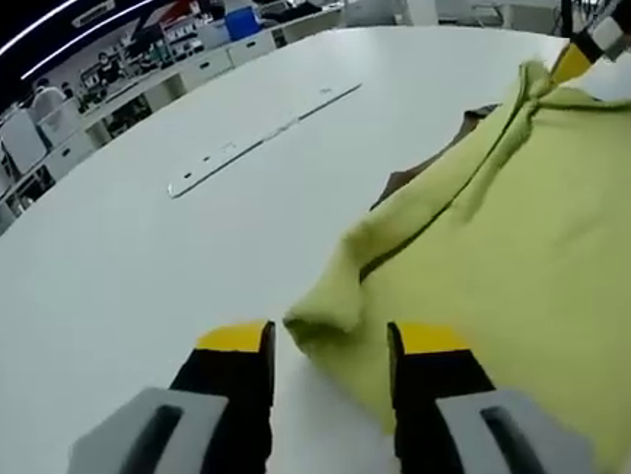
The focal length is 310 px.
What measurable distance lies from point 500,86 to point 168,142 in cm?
51.9

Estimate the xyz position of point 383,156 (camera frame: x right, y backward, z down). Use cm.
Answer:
(5.9, -25.2, -6.8)

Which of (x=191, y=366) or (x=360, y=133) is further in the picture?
(x=360, y=133)

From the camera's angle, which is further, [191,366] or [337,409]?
[337,409]

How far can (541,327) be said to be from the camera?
0.371 ft

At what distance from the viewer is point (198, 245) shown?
24.0cm

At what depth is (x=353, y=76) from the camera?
43.8 cm

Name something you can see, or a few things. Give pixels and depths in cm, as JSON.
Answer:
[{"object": "thin white strip", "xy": [263, 136], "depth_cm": 35.4}, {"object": "white table", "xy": [139, 273], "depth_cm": 23.7}, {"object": "yellow-green garment", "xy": [547, 216], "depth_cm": 15.0}]

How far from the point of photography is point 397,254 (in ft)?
0.559

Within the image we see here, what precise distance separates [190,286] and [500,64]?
477 millimetres

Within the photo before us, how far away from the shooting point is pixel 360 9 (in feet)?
7.276

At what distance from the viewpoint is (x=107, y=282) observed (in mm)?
242

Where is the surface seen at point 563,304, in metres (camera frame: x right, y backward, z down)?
(0.123, -0.115, 0.039)

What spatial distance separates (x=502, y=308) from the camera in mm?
126

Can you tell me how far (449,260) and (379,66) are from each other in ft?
1.373

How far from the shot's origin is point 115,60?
4.030 metres

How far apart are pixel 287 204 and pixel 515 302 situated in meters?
0.178

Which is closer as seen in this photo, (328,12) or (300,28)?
(328,12)
